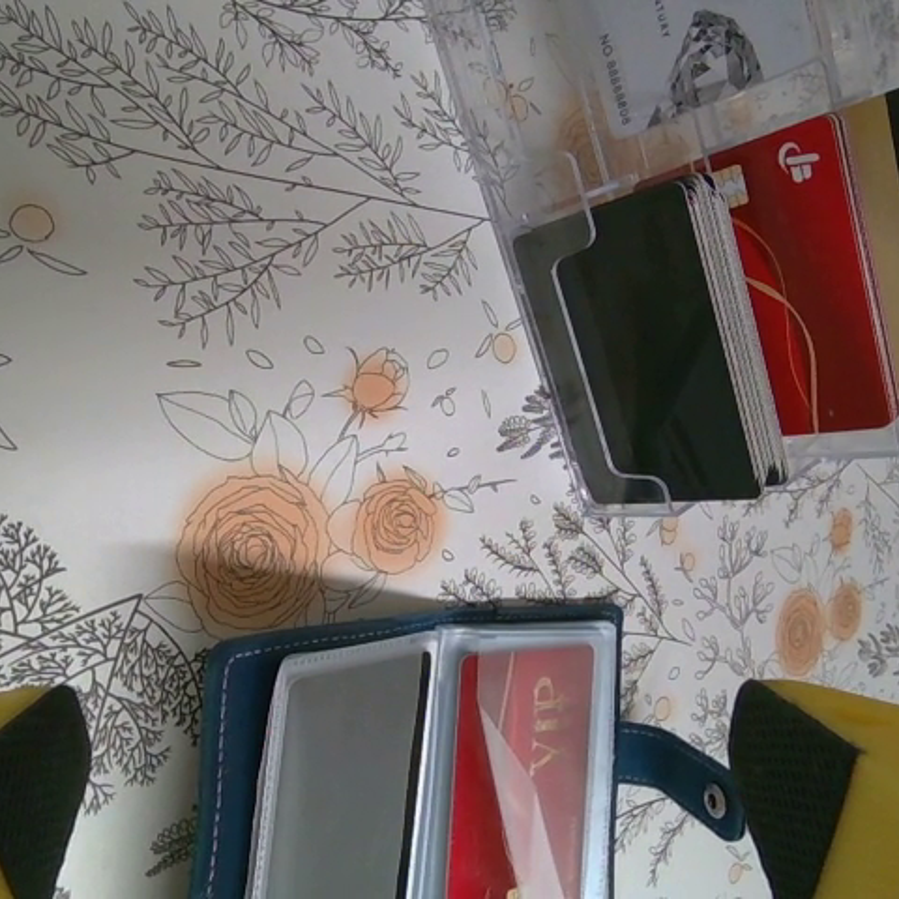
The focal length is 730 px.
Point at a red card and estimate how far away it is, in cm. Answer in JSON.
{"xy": [795, 223], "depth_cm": 19.4}
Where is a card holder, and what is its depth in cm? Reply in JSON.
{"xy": [242, 665], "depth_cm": 15.0}
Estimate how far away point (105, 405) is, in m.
0.161
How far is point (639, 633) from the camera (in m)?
0.261
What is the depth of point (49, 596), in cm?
15.5
